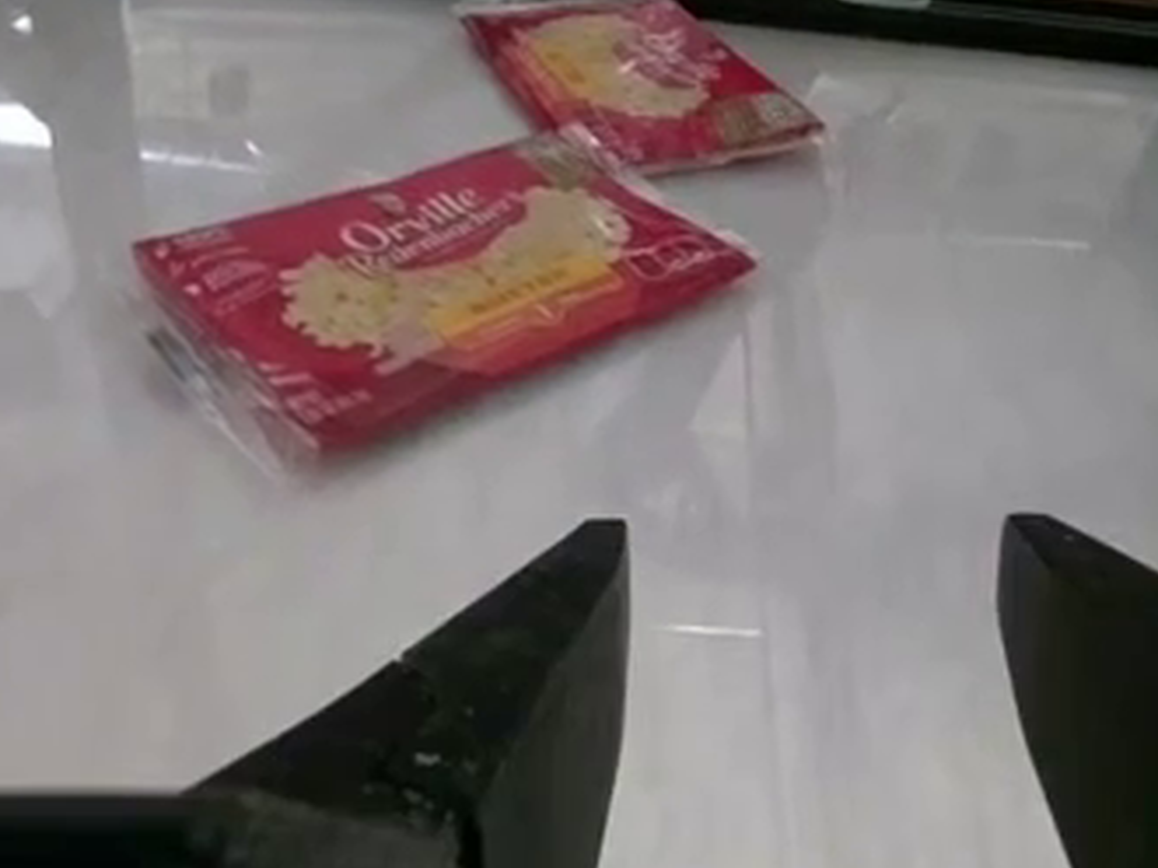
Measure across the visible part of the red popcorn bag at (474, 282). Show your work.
Physical size ≈ 16.4 cm
Edge pixels: (172, 363), (693, 224)
Size in pixels = sqrt((693 - 172)^2 + (363 - 224)^2) = 539 px
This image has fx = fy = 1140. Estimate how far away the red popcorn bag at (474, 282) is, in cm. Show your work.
Distance = focal length * physical size / size in pixels = 1140 * 16.4 / 539 = 34.7 cm
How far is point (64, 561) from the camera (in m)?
0.249
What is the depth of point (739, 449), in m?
0.306
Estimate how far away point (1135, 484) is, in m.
0.312
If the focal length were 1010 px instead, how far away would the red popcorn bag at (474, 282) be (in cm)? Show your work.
Distance = focal length * physical size / size in pixels = 1010 * 16.4 / 539 = 30.7 cm
